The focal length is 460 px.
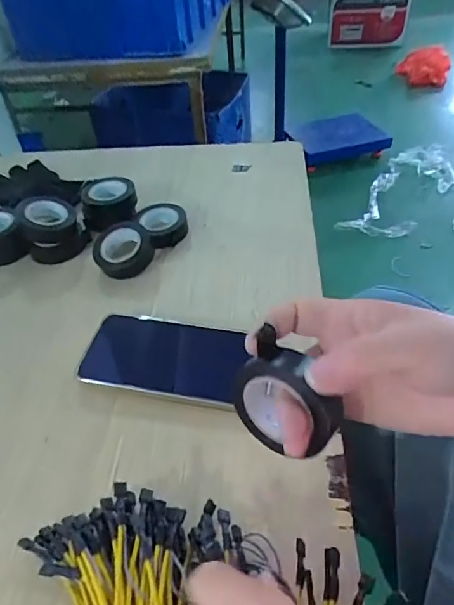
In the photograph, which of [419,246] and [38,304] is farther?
[419,246]

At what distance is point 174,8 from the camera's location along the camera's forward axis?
0.88 meters

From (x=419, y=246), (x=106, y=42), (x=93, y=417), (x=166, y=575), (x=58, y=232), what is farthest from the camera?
(x=419, y=246)

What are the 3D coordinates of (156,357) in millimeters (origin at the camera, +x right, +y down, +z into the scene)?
(-59, 46, 389)

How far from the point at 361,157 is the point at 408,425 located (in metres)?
2.11

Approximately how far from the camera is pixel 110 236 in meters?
0.50

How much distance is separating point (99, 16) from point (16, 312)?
86.3 cm

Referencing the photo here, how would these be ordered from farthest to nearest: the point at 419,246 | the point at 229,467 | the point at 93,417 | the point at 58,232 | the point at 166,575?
the point at 419,246, the point at 58,232, the point at 93,417, the point at 229,467, the point at 166,575

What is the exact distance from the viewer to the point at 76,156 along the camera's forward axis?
2.205 ft

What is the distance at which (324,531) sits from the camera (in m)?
0.30

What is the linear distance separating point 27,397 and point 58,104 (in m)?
2.25

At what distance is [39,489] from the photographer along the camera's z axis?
0.33 m

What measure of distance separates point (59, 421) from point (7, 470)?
0.05 meters

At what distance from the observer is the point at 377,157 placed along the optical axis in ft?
7.22

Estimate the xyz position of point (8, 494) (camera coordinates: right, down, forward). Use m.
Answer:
(-0.157, 0.138, 0.333)

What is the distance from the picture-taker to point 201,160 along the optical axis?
0.64 metres

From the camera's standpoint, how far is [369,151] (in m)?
2.16

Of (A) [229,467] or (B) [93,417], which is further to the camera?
(B) [93,417]

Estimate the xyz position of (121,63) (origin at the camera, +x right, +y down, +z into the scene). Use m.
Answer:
(-0.221, -0.499, 0.971)

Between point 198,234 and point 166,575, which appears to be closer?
point 166,575

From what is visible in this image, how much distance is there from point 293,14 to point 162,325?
1.71 meters

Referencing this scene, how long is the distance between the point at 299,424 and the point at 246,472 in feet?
0.36

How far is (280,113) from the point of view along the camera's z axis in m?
1.94
